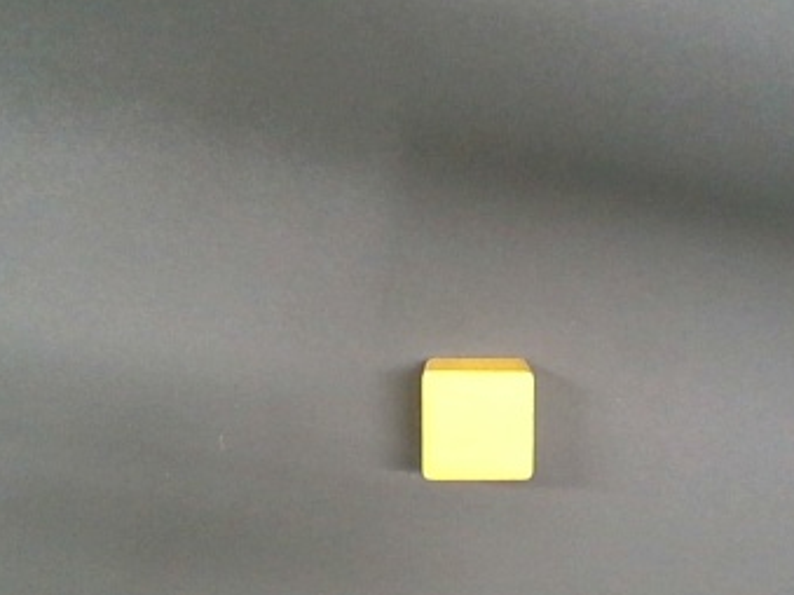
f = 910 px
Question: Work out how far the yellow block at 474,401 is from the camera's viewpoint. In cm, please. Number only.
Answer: 40.6

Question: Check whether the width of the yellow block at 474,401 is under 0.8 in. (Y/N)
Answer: N

